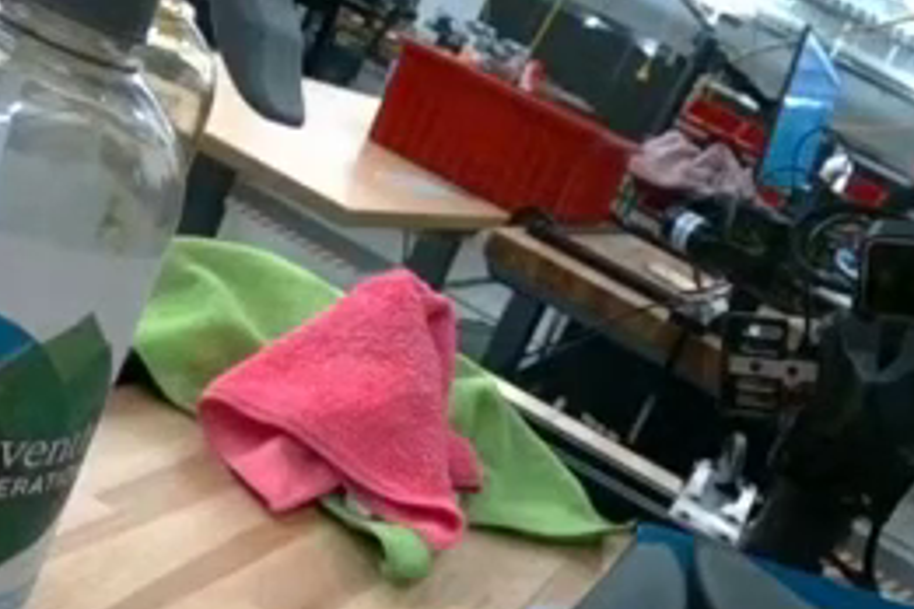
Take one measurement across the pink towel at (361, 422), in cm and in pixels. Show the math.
Real size ≈ 14.7 cm
Opposite edges: (301, 331), (443, 547)
Size in pixels = sqrt((443 - 301)^2 + (547 - 331)^2) = 258 px
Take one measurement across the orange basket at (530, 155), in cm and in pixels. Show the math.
Real size ≈ 52.0 cm
Opposite edges: (389, 91), (615, 195)
Size in pixels = sqrt((615 - 389)^2 + (195 - 91)^2) = 249 px
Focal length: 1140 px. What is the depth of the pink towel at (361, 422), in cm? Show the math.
Distance from the camera = focal length * real size / size in pixels = 1140 * 14.7 / 258 = 65.0 cm
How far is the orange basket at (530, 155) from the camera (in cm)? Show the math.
Distance from the camera = focal length * real size / size in pixels = 1140 * 52.0 / 249 = 238.1 cm
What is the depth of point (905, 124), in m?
4.933
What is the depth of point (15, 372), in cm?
23.9
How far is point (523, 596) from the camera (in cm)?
61.1
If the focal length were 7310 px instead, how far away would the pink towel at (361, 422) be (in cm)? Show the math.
Distance from the camera = focal length * real size / size in pixels = 7310 * 14.7 / 258 = 416.5 cm
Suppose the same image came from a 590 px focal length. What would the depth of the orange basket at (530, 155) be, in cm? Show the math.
Distance from the camera = focal length * real size / size in pixels = 590 * 52.0 / 249 = 123.2 cm
